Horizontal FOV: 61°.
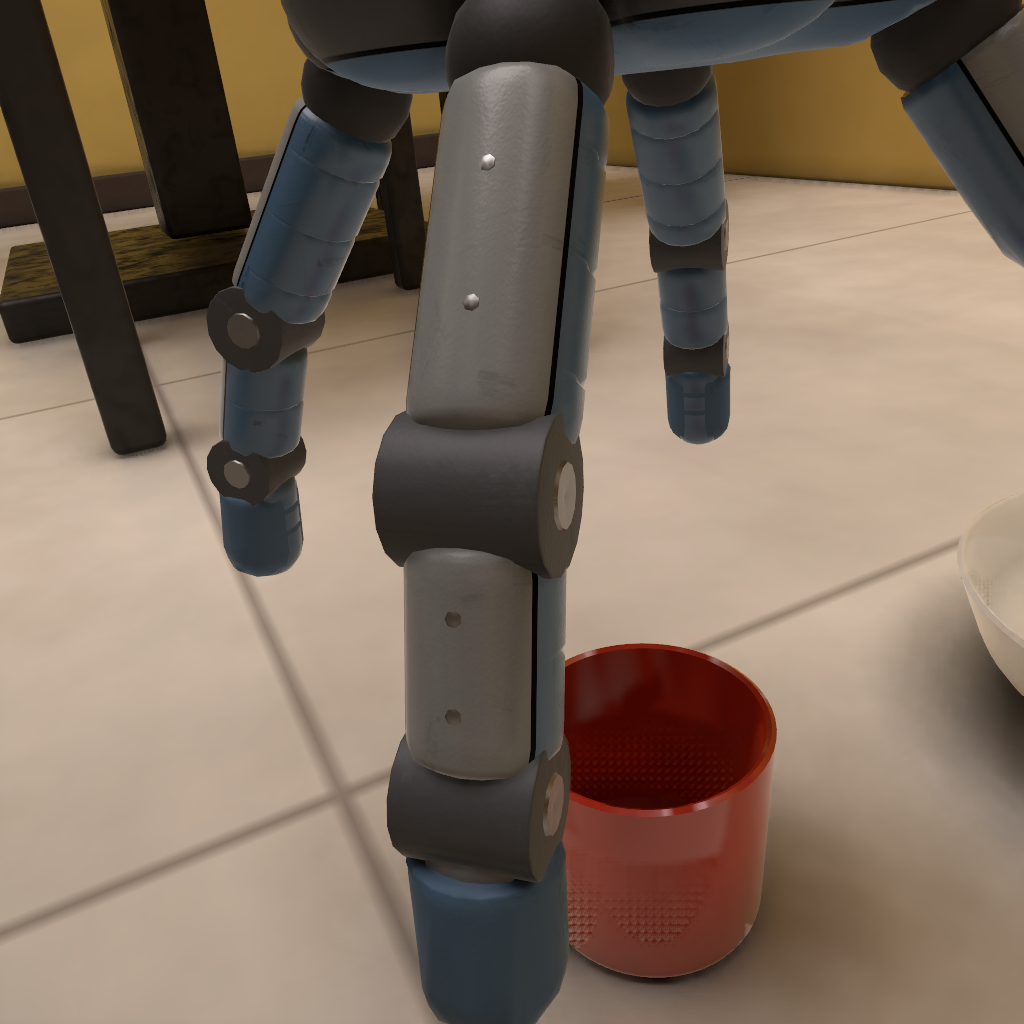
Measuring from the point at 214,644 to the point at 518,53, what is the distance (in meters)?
0.350

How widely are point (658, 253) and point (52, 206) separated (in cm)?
47.0

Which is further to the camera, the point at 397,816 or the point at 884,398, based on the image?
the point at 884,398

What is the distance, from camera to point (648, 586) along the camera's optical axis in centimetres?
41.8

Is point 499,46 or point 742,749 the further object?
point 742,749

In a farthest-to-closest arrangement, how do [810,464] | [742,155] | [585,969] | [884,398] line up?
[742,155] → [884,398] → [810,464] → [585,969]

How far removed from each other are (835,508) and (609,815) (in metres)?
0.311

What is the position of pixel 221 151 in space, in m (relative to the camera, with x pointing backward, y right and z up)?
(-1.223, -0.407, 0.506)

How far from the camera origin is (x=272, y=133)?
2409mm

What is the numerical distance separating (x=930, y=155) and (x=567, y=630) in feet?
4.305

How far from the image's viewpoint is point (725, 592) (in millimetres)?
407

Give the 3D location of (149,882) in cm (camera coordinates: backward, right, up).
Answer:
(-28.6, -11.9, -12.1)

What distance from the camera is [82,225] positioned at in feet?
1.889

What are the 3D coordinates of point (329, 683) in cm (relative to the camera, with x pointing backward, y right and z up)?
(-37.3, -7.8, -7.3)

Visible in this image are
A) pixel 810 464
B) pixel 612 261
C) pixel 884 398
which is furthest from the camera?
pixel 612 261

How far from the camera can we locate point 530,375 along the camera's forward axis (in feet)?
0.344

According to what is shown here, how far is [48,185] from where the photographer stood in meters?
0.559

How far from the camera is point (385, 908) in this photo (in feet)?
0.880

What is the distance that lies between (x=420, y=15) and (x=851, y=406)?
536mm

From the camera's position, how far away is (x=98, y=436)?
0.691 meters

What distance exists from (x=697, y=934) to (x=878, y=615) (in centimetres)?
19.9

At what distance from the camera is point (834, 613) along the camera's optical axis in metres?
0.384

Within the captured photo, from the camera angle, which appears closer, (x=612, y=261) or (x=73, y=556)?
(x=73, y=556)
